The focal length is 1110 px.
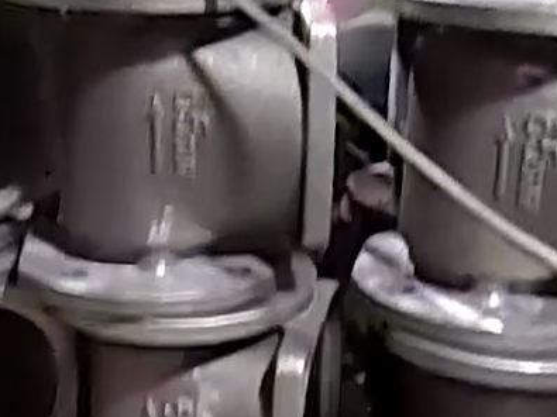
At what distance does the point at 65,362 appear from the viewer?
76.4 cm

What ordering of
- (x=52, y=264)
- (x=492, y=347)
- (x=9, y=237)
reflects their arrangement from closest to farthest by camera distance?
(x=492, y=347) → (x=52, y=264) → (x=9, y=237)

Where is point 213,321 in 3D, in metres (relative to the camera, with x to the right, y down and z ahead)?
(-0.039, 0.068, 0.661)

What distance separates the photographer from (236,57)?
642 millimetres

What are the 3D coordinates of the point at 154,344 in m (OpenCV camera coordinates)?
(-0.075, 0.082, 0.670)

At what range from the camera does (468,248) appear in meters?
0.66

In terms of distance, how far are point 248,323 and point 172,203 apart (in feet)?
0.29

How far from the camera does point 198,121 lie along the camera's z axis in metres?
0.63

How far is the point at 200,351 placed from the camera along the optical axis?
68.1 cm

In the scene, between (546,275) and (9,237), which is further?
(9,237)

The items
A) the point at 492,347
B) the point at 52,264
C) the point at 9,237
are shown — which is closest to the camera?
the point at 492,347

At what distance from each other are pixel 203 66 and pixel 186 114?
3.1cm

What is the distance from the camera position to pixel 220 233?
68.4 cm

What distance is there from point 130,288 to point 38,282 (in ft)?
0.19

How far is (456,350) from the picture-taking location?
24.50 inches

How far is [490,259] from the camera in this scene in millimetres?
648

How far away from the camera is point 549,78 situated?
600 mm

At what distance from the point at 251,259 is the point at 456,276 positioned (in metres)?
0.13

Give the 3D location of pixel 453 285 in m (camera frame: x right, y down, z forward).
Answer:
(0.106, 0.047, 0.671)

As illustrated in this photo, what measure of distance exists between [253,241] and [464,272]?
0.13 m

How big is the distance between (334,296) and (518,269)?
15.5 cm

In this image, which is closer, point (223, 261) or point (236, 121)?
point (236, 121)
